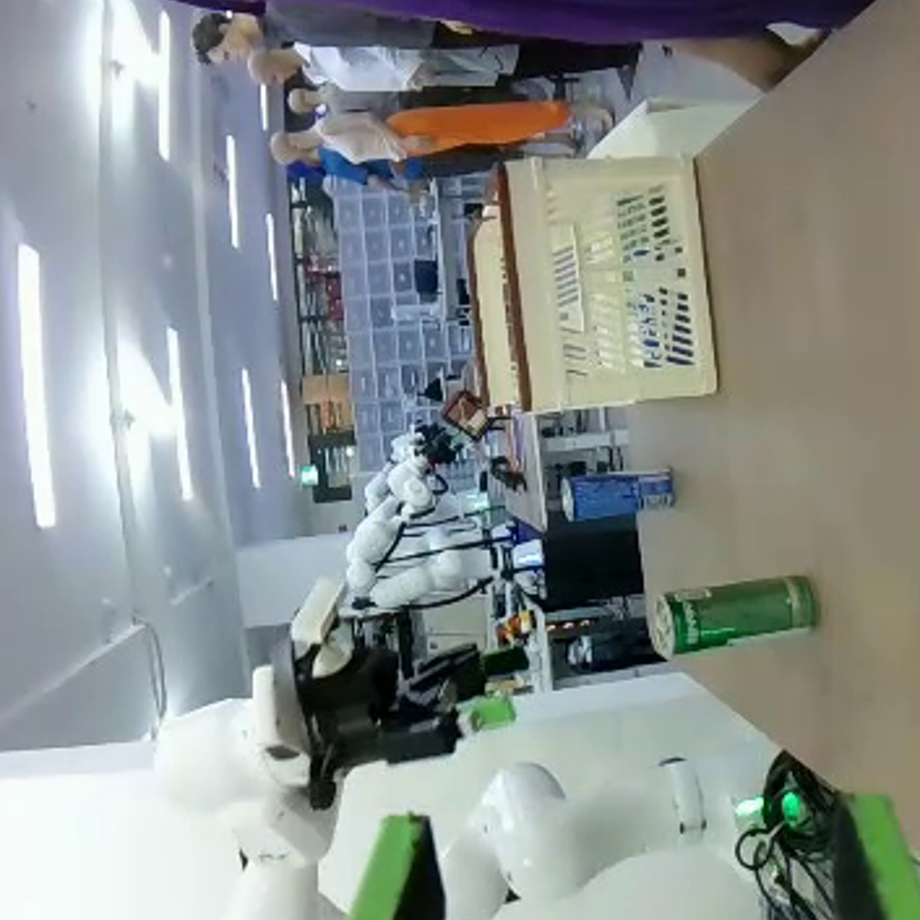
* **the blue can @ (618,496) distance from lens:** 105.4 centimetres.
* **the basket @ (608,287) width across:** 17.7 centimetres.
* **true distance the green can @ (736,616) to the basket @ (608,287):** 34.1 centimetres.
* **farther from viewpoint the green can @ (736,616) vs the basket @ (608,287):** The basket.
